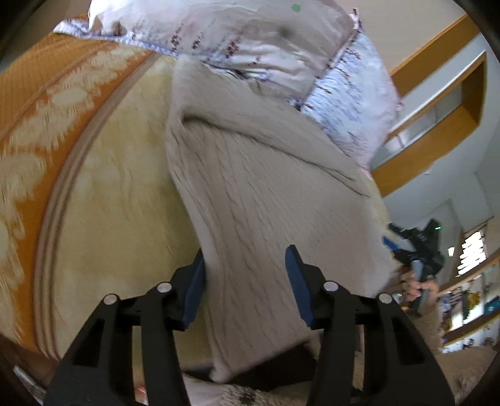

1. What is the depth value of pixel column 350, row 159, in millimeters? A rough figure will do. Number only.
528
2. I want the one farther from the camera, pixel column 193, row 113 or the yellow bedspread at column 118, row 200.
pixel column 193, row 113
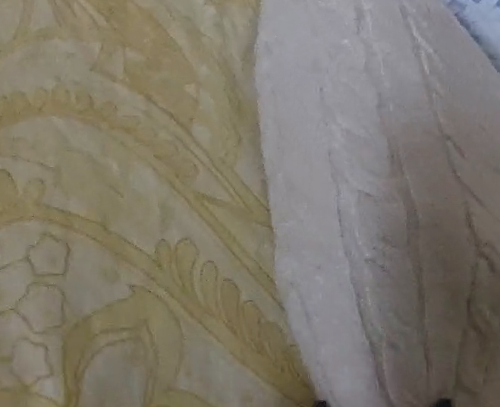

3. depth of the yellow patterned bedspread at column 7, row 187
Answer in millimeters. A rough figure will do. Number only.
112
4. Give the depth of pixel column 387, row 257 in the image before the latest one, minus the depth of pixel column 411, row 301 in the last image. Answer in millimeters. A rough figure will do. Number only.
257
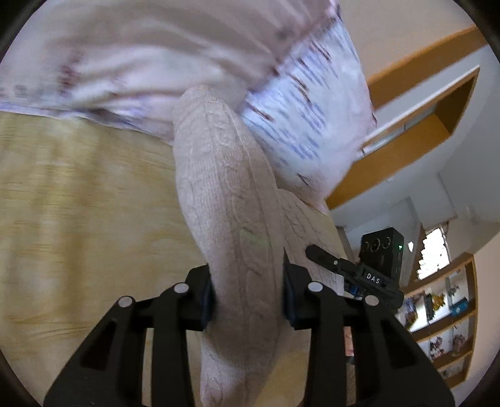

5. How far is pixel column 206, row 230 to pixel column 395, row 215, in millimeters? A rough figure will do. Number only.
4843
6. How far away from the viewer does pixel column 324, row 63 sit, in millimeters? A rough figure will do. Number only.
249
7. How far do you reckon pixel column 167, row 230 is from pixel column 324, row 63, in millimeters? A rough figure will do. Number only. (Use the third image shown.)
351
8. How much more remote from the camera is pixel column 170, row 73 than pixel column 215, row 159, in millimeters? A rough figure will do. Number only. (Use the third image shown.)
52
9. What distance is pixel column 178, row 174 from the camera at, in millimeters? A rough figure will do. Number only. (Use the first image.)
129
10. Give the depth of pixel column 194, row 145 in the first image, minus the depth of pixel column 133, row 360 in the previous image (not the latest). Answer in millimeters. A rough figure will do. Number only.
52
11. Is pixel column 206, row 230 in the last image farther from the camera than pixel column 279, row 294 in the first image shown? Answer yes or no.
No.
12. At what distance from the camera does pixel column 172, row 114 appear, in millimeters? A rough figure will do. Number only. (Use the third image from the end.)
152
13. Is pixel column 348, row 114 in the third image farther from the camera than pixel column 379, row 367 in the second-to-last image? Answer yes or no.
Yes.
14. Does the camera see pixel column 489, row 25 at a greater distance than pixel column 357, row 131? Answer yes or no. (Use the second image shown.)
Yes.
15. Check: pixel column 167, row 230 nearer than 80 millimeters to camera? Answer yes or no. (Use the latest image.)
No.
